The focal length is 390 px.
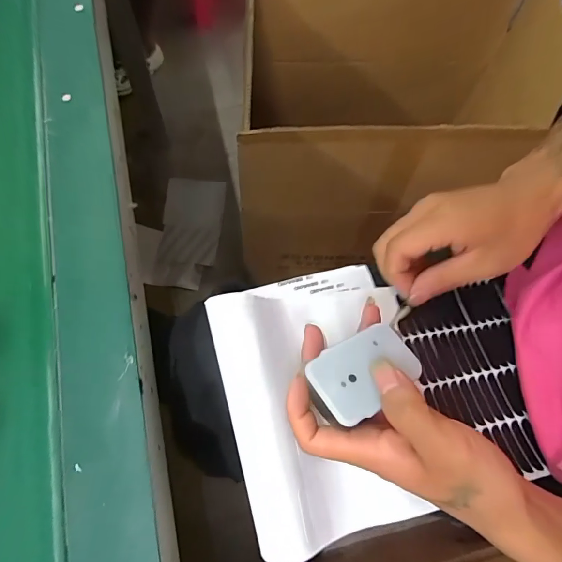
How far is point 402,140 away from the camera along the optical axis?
55.9 cm

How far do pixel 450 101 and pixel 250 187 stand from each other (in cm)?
51.1

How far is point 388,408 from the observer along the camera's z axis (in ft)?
0.713

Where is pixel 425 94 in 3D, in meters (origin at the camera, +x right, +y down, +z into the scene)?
(0.288, -0.375, 0.852)

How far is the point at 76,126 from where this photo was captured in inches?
12.90

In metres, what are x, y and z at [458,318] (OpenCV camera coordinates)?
(0.149, 0.033, 0.341)

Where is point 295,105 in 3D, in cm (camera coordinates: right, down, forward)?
(2.5, -38.6, 90.1)

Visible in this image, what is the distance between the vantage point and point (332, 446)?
224 mm

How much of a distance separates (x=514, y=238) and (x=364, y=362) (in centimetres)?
15.0

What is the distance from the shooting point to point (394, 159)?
0.590 metres

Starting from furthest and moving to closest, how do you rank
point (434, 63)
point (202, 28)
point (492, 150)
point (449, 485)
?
point (202, 28) → point (434, 63) → point (492, 150) → point (449, 485)

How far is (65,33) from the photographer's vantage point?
352mm

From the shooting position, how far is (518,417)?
31.2 centimetres

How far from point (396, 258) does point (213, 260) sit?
31.70 inches

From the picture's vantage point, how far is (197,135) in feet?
3.961

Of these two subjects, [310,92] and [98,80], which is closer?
[98,80]

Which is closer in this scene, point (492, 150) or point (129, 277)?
point (129, 277)

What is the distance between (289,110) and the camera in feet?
2.994

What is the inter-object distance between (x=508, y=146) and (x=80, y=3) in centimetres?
53.1

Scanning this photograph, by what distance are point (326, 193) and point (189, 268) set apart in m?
0.509

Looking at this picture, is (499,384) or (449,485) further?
(499,384)

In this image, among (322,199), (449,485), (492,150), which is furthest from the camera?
(322,199)

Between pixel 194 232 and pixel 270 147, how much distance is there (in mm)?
607
